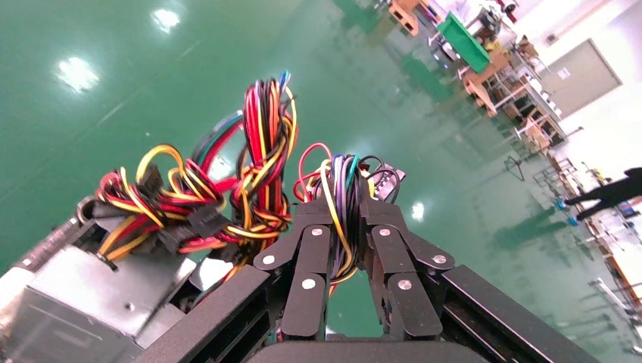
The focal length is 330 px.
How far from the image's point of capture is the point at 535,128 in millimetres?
5428

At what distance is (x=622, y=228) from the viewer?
4.32 m

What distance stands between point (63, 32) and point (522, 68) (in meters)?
5.75

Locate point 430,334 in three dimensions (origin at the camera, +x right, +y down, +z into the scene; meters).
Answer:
(0.023, 0.033, 0.072)

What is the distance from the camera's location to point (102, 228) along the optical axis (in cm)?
22.3

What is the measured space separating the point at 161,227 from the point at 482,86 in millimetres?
5360

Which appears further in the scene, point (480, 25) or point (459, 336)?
point (480, 25)

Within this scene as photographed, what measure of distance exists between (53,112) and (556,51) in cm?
644.7

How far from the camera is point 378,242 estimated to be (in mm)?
107

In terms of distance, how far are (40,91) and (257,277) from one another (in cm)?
150.4

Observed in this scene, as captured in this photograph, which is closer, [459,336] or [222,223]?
[459,336]

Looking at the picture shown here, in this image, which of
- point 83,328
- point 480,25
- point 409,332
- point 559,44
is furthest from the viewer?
point 559,44

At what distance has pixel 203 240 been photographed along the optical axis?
0.762ft

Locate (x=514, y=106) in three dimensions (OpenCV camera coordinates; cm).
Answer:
(312.5, -129.4, 536.9)

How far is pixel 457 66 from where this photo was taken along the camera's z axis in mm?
4802

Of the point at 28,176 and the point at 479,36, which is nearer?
the point at 28,176

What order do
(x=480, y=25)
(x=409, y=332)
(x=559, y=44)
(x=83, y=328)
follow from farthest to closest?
(x=559, y=44) > (x=480, y=25) > (x=83, y=328) > (x=409, y=332)

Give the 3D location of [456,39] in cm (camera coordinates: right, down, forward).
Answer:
(173.0, -189.0, 425.8)

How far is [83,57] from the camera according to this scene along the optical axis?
1338 millimetres

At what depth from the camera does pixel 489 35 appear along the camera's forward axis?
4367mm

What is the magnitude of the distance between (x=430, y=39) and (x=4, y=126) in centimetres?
478.1

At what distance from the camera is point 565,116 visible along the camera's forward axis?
5397 mm

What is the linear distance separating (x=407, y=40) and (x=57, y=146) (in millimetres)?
3926
